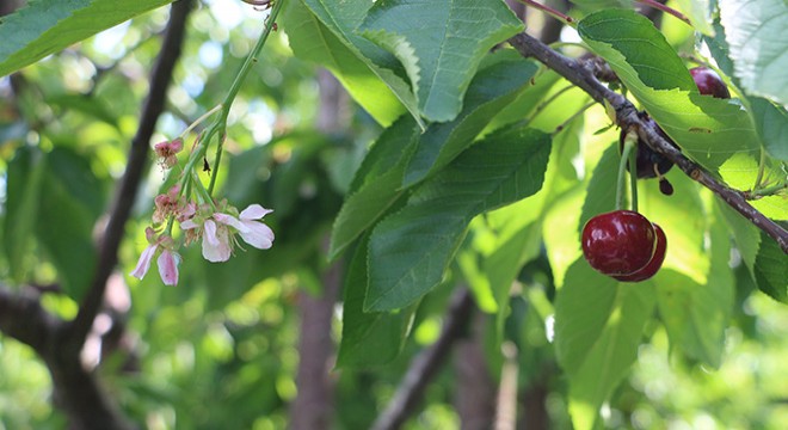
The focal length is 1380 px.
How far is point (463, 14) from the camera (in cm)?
37.8
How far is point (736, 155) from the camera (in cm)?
40.8
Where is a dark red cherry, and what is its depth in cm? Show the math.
Pixel: (619, 243)
Endpoints: (583, 245), (654, 239)
Apparent span = √((654 - 583)² + (245 - 239)²) = 71 px
Real span ≈ 2.3 cm
Depth = focal length · real span / apparent span = 1380 · 2.3 / 71 = 44.7 cm
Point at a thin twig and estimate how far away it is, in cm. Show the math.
Pixel: (645, 130)
Endpoints: (518, 35), (786, 240)
Apparent span = √((786 - 518)² + (240 - 35)²) = 337 px
Real span ≈ 10.4 cm
Depth = focal length · real span / apparent span = 1380 · 10.4 / 337 = 42.6 cm
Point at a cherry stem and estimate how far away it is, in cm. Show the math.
Pixel: (623, 169)
Endpoints: (619, 209), (630, 130)
Apparent span = √((630 - 619)² + (209 - 130)²) = 80 px
Real span ≈ 2.5 cm
Depth = focal length · real span / apparent span = 1380 · 2.5 / 80 = 43.1 cm
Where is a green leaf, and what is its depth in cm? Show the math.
Pixel: (450, 213)
Endpoints: (364, 301), (539, 131)
Apparent span = √((539 - 364)² + (301 - 131)²) = 244 px
Real span ≈ 7.9 cm
Depth = focal length · real span / apparent span = 1380 · 7.9 / 244 = 44.7 cm
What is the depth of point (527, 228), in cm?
54.8
